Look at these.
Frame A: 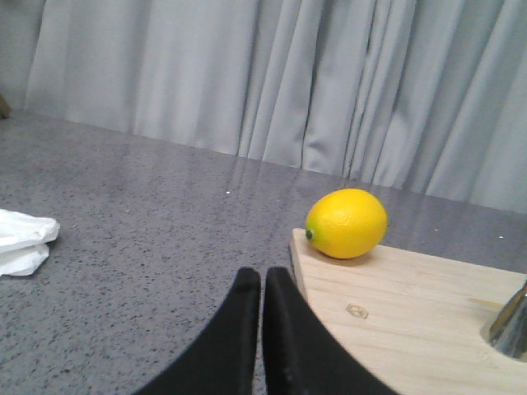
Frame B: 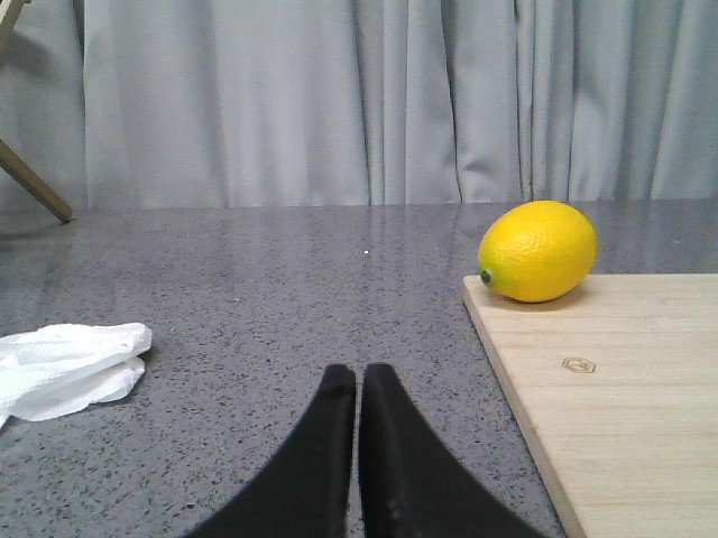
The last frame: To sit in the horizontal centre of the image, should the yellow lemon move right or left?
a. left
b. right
a. left
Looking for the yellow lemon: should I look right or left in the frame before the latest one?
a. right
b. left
a. right
